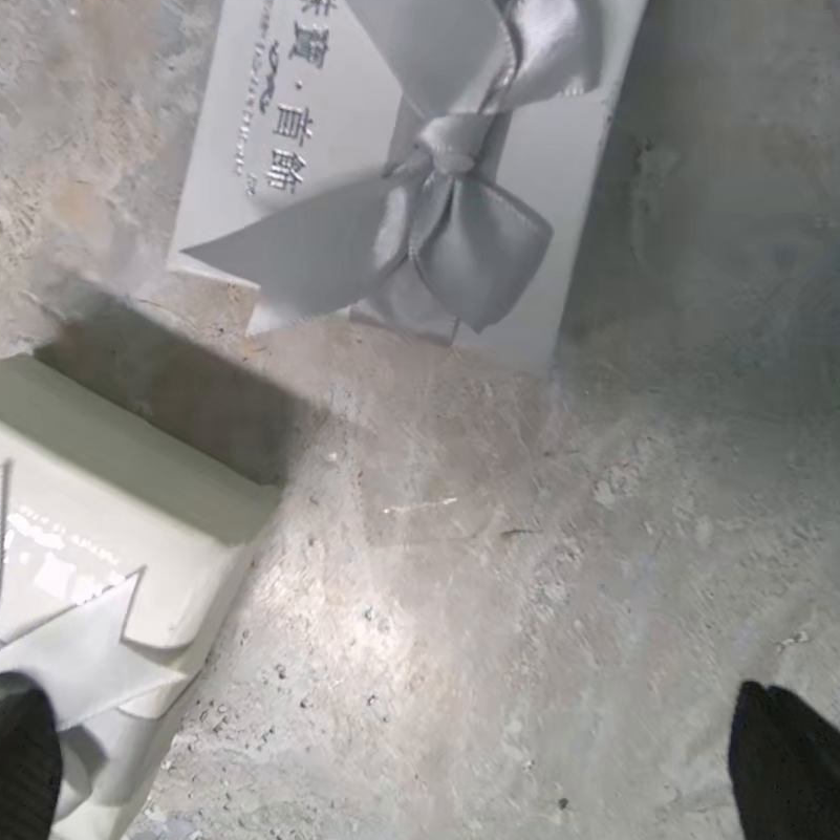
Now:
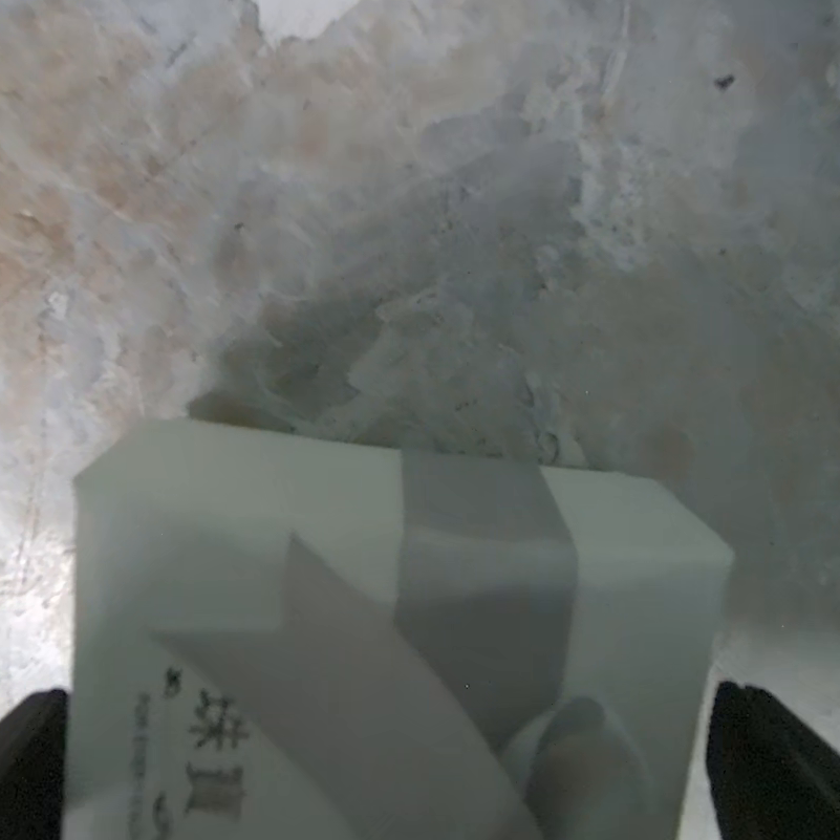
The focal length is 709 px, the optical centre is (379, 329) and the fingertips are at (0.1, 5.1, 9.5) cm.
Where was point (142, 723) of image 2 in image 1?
out of view
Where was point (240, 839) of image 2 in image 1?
[320, 81]
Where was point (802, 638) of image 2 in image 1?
[741, 170]
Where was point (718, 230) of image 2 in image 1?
out of view
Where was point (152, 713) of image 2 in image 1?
out of view
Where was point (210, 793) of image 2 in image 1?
[306, 45]
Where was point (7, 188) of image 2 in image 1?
out of view
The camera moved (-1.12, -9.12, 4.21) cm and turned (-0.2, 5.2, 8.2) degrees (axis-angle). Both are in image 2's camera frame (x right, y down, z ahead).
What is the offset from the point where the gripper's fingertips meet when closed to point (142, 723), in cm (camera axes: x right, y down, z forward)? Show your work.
Same point in image 1: out of view, so can't triangulate
Depth by eye ~ 8.3 cm
Right of the camera ~ -2.8 cm
Down from the camera ~ 4.3 cm
From the fingertips = (right, down, depth) - fingertips = (-2.8, 4.3, 8.3) - (0.1, 5.1, 9.5) = (-2.9, -0.8, -1.2) cm
Would closing now pinch that exact spot? maybe
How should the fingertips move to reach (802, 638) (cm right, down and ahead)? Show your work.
Same point in image 1: (741, 170)
Lens distortion: small
With the camera's turn undone = (741, 170) rotated by (0.2, -5.2, -8.2) degrees = (639, 130)
Parallax in y = 130 - 638 = -508 px
Pixels from centre = 130 - 329 = -199 px
Depth = (focal length * move down - pixels from centre * move ahead) / parallax = (709 * (-9.12) - (-199) * 4.21) / (-508) = (-6466.08 - (-837.79)) / (-508) = -5628.29 / (-508) = 11.1 cm
Right of the camera ~ 6.6 cm
Down from the camera ~ 4.5 cm
From the fingertips = (right, down, depth) - fingertips = (6.6, 4.5, 11.1) - (0.1, 5.1, 9.5) = (6.5, -0.6, 1.6) cm
Would closing now pinch that exact spot? no
